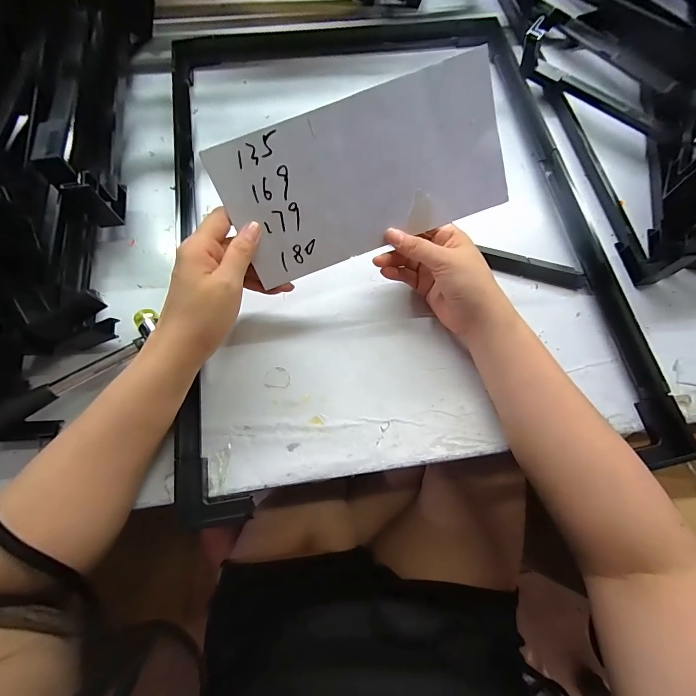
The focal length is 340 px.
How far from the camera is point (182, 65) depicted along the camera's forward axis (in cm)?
46.2

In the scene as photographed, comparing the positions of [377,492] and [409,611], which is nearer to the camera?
[409,611]

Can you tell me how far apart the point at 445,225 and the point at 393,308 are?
0.308ft

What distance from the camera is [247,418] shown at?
1.057 feet

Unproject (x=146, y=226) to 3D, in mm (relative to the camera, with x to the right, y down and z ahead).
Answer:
(-228, -136, 399)

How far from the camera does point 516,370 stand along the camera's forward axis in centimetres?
27.7

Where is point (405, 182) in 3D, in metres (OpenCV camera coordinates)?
(0.051, -0.144, 0.300)

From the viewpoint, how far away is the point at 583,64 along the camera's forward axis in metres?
0.474

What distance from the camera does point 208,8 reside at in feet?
1.728

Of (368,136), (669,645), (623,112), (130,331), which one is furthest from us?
(623,112)

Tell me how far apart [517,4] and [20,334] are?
734 mm

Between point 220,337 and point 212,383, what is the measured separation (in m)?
0.069

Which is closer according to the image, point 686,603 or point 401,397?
point 686,603

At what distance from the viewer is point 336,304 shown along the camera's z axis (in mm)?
363

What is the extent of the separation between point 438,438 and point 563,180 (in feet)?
1.081

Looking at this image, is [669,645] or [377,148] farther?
[377,148]

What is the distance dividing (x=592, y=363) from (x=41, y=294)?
0.519 metres

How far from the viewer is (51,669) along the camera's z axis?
0.660 feet

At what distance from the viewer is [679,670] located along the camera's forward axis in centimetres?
18.2

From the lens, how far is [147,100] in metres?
0.467

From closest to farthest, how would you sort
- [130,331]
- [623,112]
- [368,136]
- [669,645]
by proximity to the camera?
[669,645] < [368,136] < [130,331] < [623,112]

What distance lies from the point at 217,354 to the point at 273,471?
0.127m

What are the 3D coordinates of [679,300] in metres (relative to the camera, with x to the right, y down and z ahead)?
(0.351, -0.049, 0.349)
